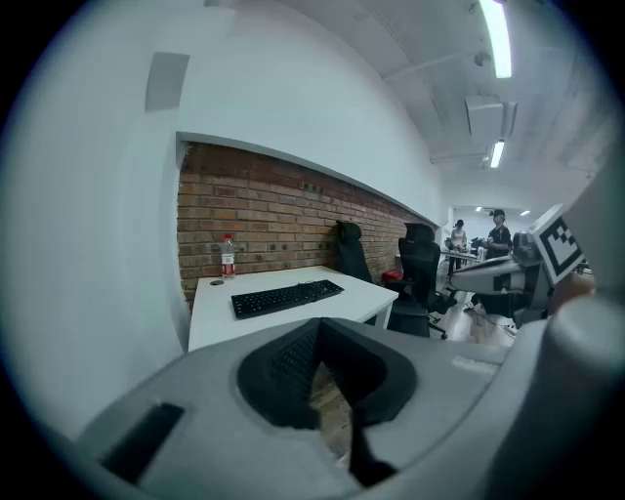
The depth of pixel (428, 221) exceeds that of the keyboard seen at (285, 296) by 2.323 m.
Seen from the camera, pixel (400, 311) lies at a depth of 0.690 m.
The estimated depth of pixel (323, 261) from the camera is 1.122 m.
